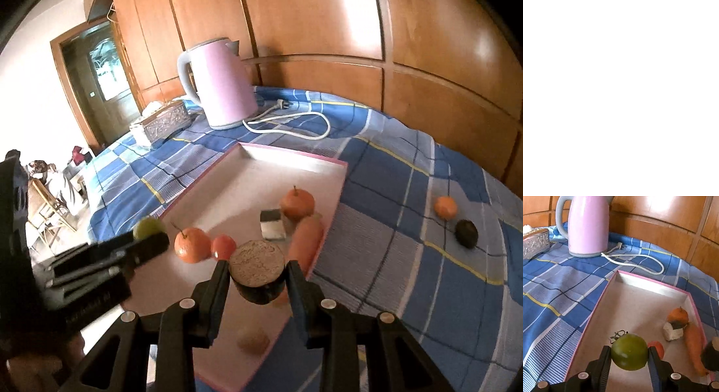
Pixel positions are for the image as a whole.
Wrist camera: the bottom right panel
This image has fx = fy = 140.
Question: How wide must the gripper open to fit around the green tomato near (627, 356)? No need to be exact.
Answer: 31 millimetres

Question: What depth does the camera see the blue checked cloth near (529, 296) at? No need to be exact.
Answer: 233 millimetres

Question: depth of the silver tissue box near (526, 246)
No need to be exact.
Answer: 315 millimetres

